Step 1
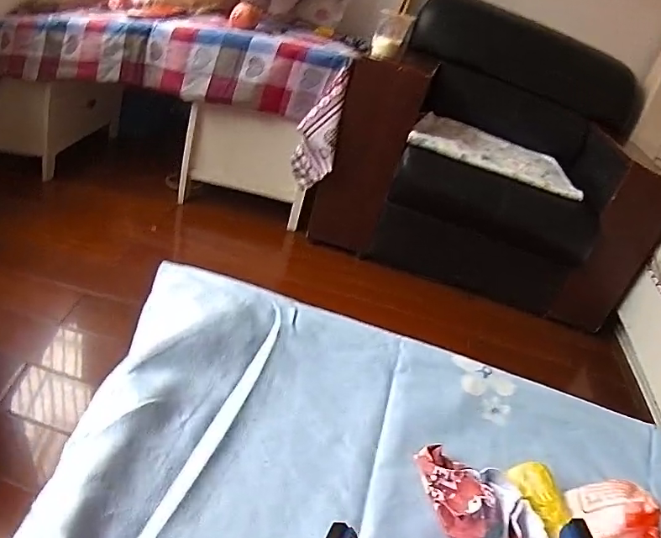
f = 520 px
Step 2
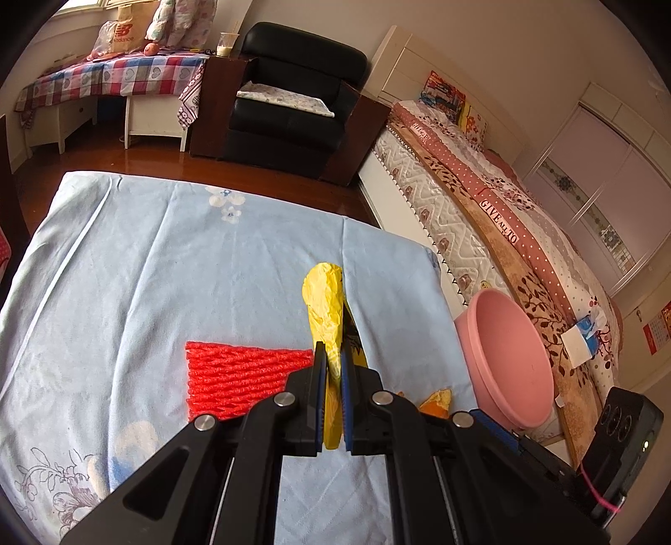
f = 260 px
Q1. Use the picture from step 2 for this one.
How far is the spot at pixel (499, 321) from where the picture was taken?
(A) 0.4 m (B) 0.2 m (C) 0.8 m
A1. (A) 0.4 m

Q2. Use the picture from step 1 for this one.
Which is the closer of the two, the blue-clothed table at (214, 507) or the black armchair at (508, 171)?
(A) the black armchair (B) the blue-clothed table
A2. (B) the blue-clothed table

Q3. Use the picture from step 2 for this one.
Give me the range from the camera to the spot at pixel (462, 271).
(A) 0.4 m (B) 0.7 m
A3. (B) 0.7 m

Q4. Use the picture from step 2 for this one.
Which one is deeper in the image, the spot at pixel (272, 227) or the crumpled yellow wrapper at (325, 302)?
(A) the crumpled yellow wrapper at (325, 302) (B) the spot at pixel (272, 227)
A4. (B) the spot at pixel (272, 227)

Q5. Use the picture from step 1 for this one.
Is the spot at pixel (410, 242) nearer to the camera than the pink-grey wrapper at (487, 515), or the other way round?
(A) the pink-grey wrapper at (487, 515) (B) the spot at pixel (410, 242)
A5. (A) the pink-grey wrapper at (487, 515)

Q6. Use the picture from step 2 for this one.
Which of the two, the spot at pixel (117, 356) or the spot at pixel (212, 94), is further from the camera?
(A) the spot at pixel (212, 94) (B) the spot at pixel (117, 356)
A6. (A) the spot at pixel (212, 94)

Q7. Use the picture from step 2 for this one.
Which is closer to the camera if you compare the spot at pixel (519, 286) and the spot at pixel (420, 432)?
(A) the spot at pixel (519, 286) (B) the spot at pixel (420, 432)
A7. (B) the spot at pixel (420, 432)

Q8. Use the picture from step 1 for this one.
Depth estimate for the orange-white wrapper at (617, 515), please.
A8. 0.2 m.

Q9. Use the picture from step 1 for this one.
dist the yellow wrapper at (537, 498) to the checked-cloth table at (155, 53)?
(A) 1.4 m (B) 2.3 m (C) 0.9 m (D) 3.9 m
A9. (A) 1.4 m

